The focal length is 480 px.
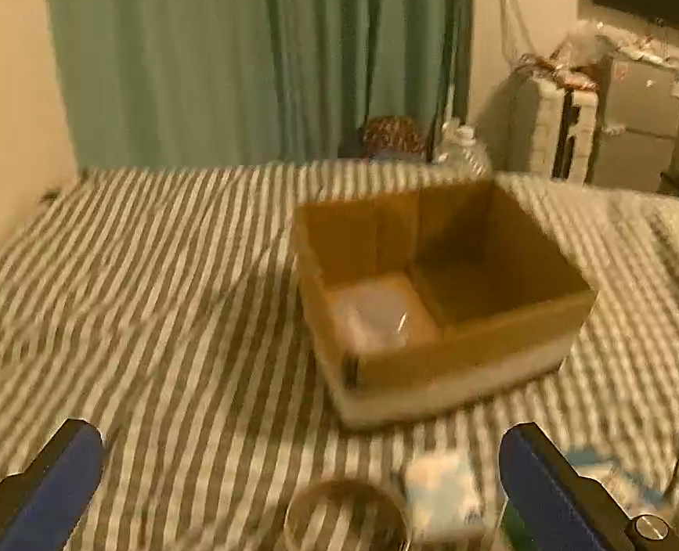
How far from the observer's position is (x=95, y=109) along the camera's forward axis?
848 millimetres

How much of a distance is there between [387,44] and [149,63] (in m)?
1.48

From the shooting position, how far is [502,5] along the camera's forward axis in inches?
73.96

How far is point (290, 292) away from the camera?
0.49 m

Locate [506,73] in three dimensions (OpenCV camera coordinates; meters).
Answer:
(0.801, -0.949, 2.047)

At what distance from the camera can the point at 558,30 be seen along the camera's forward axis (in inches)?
73.79

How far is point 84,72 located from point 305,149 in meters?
1.70

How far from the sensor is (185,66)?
120.2 cm

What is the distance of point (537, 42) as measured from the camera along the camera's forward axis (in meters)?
1.93

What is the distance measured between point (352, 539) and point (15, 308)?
1.386 feet

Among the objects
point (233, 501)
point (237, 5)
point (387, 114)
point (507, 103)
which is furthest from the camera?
point (387, 114)

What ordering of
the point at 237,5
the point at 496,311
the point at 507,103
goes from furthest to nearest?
the point at 507,103 > the point at 237,5 > the point at 496,311

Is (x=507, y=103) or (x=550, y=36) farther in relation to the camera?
(x=507, y=103)

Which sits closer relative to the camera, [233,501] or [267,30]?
[233,501]

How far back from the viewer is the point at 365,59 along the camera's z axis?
2.18 meters

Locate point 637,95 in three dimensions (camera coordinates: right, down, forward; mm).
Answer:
(1252, -745, 1631)

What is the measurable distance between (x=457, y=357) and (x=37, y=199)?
62.7 centimetres

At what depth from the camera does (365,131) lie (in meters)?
2.26

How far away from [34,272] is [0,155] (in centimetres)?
19.2

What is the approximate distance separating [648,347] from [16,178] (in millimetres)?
820

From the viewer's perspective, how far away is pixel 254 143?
6.282 feet

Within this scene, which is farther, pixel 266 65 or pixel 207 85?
pixel 266 65

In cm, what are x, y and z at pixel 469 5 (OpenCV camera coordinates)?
(62.0, -124.1, 191.8)
